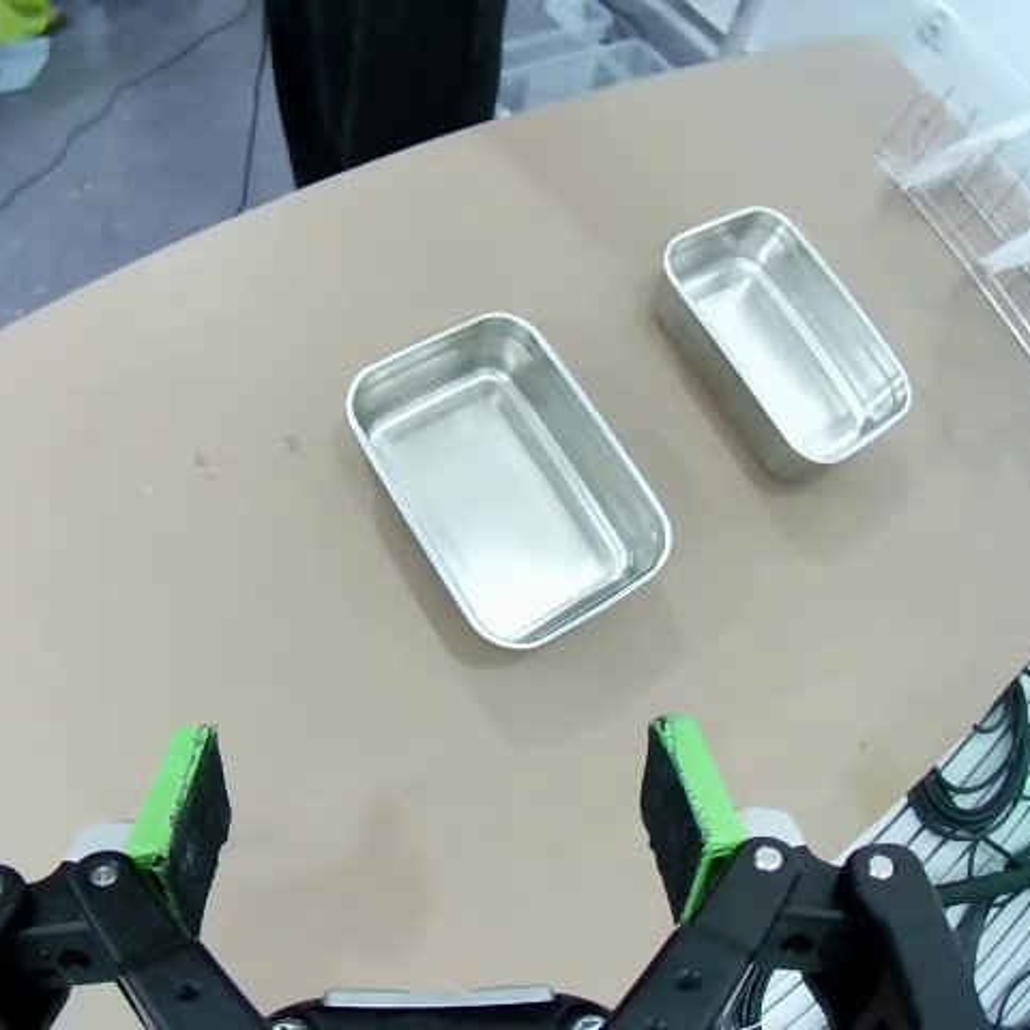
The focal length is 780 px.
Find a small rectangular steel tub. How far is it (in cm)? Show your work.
Pixel: (535, 520)
Opposite edges: (425, 339), (595, 613)
Size in the image = sqrt((595 - 425)^2 + (613 - 339)^2) = 322 px
Physical size: about 18.9 cm
Depth = focal length * physical size / size in the image = 780 * 18.9 / 322 = 45.8 cm
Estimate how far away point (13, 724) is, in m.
0.421
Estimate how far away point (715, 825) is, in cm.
10.0
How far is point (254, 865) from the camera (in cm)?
40.4
